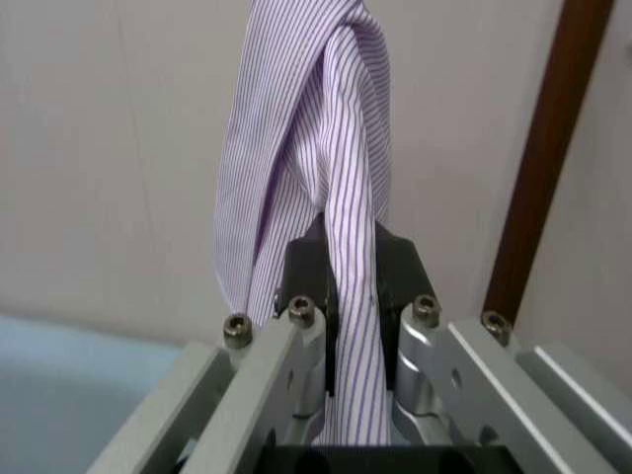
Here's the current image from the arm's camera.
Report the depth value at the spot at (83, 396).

769 millimeters

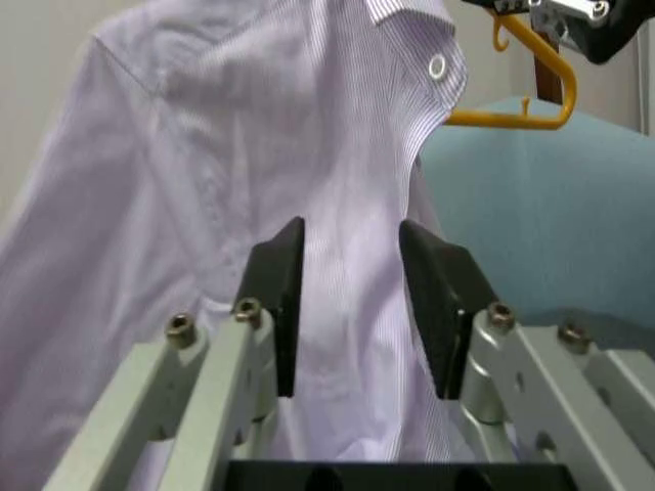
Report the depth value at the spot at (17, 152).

559 millimeters

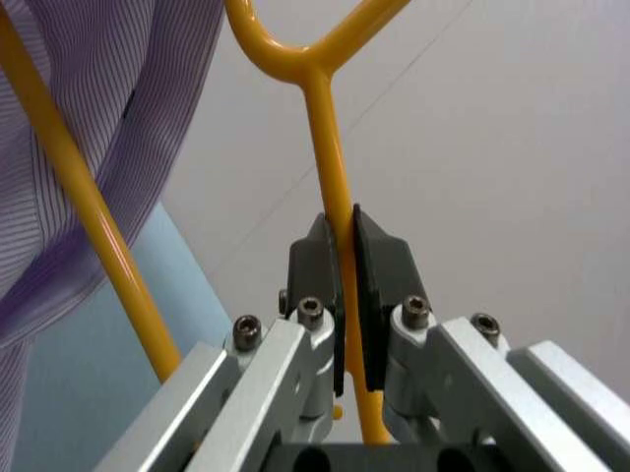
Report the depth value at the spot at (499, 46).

619 millimeters

